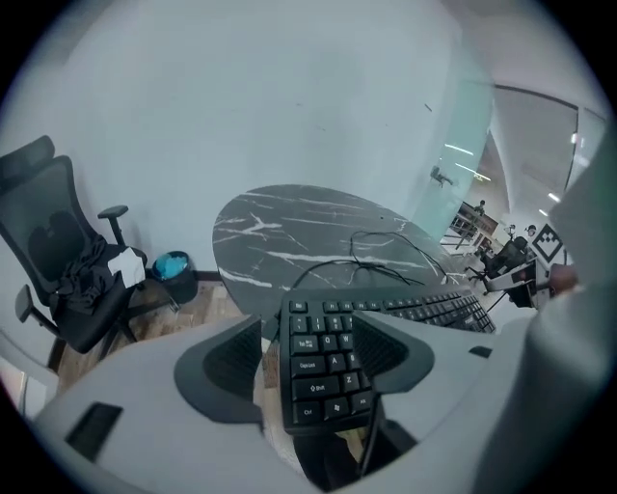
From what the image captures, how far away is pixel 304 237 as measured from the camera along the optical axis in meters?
0.313

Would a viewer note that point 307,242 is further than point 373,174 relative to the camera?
No

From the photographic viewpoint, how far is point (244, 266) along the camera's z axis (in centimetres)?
21.4

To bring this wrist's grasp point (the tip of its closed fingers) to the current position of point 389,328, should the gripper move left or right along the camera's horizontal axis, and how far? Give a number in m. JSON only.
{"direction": "right", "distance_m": 0.031}

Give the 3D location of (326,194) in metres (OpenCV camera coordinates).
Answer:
(0.085, -0.230, 0.645)

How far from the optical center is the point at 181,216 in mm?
624

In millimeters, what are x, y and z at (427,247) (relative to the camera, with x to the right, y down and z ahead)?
(421, 10, 429)

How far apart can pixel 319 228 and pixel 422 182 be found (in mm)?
1080

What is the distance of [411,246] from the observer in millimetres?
400

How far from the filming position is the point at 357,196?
0.774 m

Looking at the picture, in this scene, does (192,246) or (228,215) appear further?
(192,246)

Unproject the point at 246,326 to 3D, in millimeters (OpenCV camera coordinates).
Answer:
(-32, 43, 67)

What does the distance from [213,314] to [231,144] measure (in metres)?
0.955

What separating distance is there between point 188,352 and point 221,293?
3.556 ft

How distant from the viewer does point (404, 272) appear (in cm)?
28.3

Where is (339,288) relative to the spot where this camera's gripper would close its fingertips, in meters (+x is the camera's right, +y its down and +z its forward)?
(0.042, 0.015, 0.109)

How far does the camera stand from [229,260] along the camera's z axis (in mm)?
216

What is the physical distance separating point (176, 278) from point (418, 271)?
109.1cm

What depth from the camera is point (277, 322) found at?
155 millimetres

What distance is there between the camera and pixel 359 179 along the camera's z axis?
30.56 inches

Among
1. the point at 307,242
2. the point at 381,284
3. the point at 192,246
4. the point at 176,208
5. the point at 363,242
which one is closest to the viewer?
the point at 381,284

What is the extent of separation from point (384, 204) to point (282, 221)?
33.11 inches

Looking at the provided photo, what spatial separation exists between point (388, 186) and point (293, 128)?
671 millimetres

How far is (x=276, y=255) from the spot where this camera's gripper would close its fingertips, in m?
0.158

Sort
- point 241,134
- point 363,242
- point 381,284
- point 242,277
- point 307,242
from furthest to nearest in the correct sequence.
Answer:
point 241,134, point 363,242, point 307,242, point 381,284, point 242,277

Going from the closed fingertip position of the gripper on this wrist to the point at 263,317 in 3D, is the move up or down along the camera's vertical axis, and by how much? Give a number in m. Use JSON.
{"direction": "down", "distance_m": 0.033}
